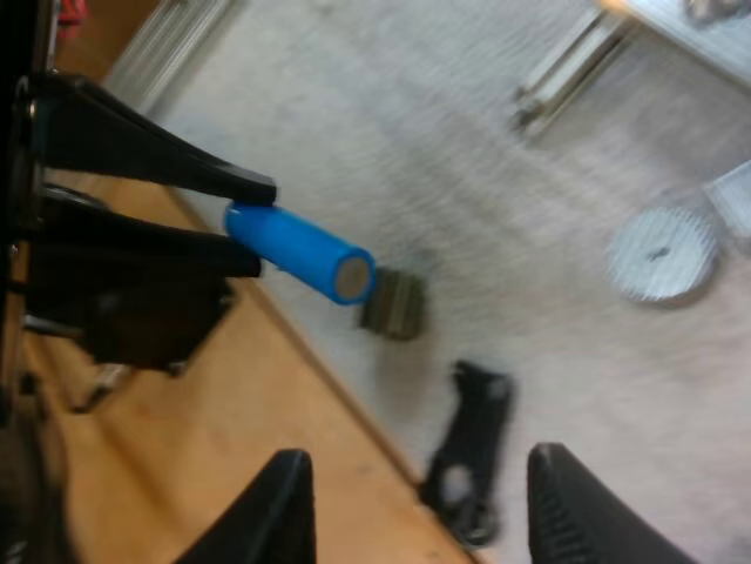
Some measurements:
[request] Would it be false to say the round ribbed disc is to the right of the blue cylinder at pixel 337,269 from the camera's view?
[reply] no
[request] If the blue cylinder at pixel 337,269 were pushed straight toward the round ribbed disc, which way would it move from the camera's view, left or right?
[reply] right
[request] In the OpenGL convention, where the camera looks down the negative z axis, which object has the more negative z value, the round ribbed disc or the blue cylinder at pixel 337,269?
[reply] the round ribbed disc
[request] If a sonar at the camera pinged, whose echo would come back last, the blue cylinder at pixel 337,269 or the round ribbed disc?
[reply] the round ribbed disc
